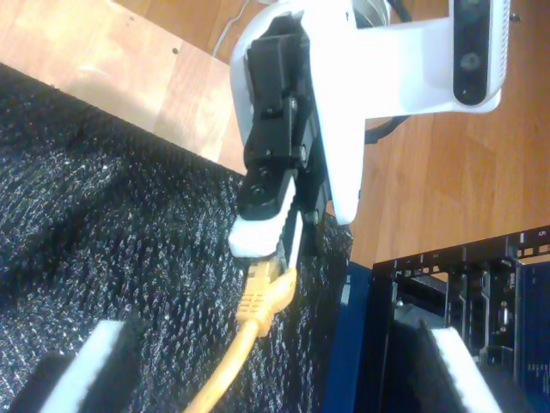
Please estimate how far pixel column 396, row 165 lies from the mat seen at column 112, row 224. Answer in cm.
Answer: 178.5 centimetres.
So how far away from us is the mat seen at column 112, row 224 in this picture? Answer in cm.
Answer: 47.8 centimetres.
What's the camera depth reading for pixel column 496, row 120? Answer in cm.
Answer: 258.9 centimetres.
